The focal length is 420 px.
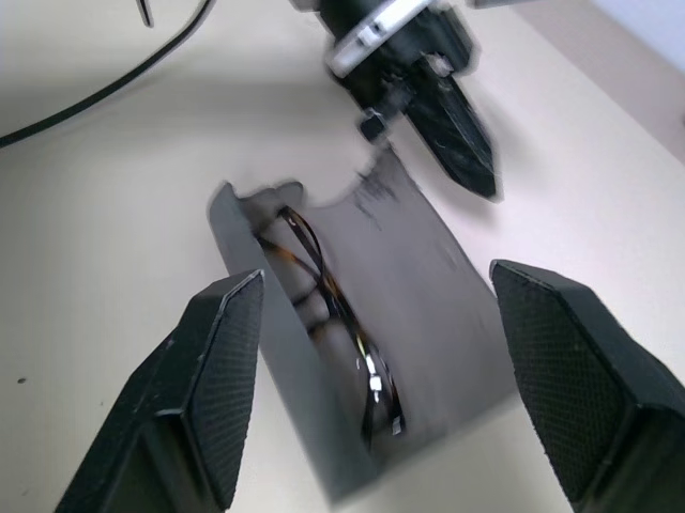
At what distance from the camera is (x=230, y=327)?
0.253 ft

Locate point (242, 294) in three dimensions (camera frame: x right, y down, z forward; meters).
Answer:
(-0.019, 0.008, 0.086)

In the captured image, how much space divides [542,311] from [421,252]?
17.4cm

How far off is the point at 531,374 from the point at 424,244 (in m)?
0.176

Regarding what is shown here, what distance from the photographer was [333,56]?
8.83 inches

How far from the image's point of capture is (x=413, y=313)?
23.1cm

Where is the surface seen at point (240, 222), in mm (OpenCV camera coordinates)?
(-49, -17, 215)

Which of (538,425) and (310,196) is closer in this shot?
(538,425)

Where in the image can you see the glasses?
(333, 311)

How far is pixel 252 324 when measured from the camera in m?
0.092

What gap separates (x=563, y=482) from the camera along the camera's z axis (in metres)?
0.072

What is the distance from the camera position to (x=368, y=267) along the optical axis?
24.2 cm

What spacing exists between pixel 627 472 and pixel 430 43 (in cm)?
21.4

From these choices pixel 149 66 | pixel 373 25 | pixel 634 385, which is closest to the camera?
pixel 634 385

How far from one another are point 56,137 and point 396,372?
23.8 cm

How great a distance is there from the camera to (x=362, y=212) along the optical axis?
0.261m

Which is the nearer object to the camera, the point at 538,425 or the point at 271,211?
the point at 538,425

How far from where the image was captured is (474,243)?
10.32 inches
